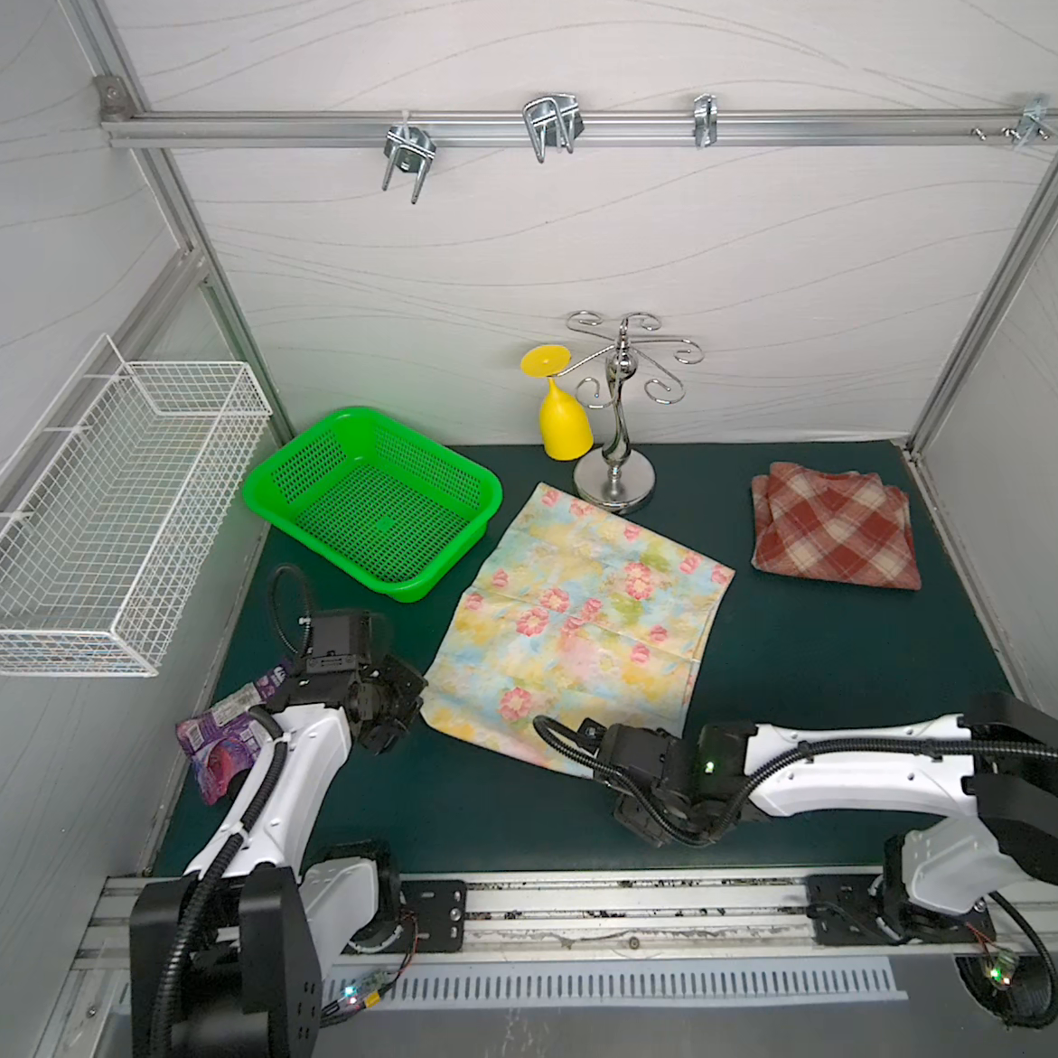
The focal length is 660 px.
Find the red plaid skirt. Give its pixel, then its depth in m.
(837, 525), 1.096 m
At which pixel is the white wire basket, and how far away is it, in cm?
(78, 554), 69.2 cm
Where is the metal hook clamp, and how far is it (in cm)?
(704, 133), 80.2 cm
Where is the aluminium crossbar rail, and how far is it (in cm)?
(123, 126), 78.4 cm
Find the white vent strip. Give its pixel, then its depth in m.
(411, 983), 0.713 m
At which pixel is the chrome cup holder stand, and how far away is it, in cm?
(619, 475), 116.9 cm
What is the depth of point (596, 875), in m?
0.785
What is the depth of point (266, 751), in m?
0.535
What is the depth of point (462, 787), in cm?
86.0
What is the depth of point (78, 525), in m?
0.699
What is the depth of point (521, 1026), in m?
0.690
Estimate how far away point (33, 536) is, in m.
0.641
